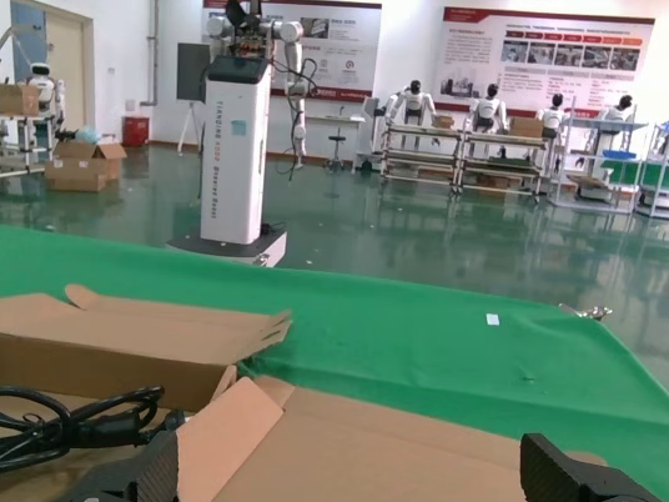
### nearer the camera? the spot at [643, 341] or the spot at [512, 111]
the spot at [643, 341]

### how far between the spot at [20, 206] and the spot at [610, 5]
about 674 cm

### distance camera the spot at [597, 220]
about 521 cm

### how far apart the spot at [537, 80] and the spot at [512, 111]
about 46 cm

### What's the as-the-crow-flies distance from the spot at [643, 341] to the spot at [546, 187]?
about 372 cm

